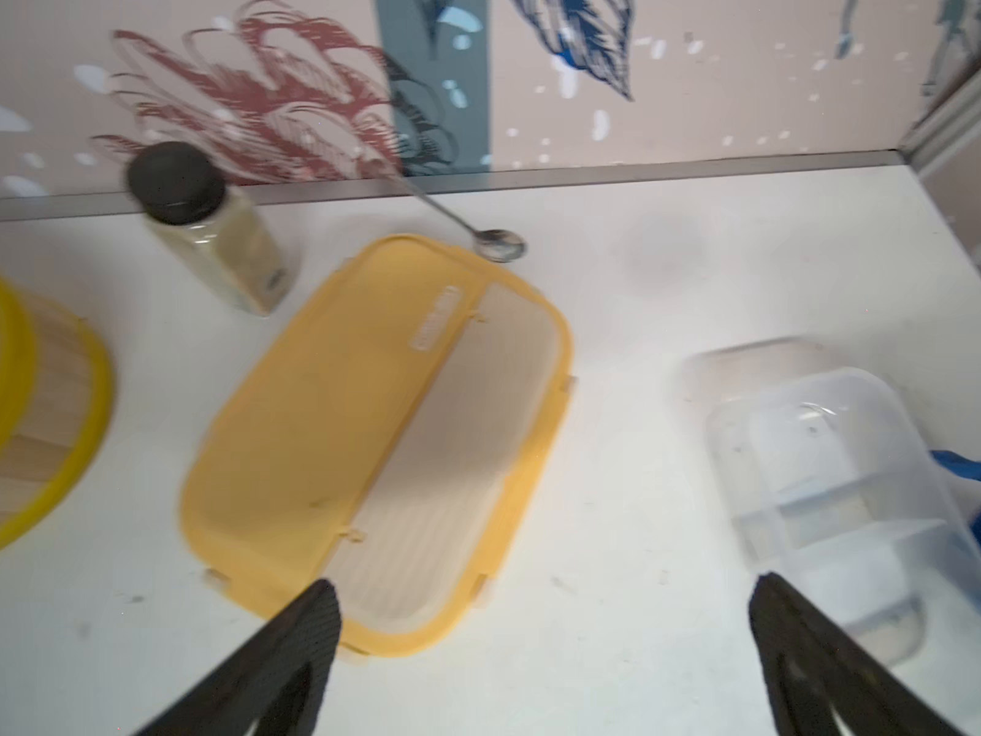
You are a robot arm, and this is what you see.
The camera is separated from the closed yellow lunch box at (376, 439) by 0.20 m.
With respect to the fingers, the closed yellow lunch box is located on the left.
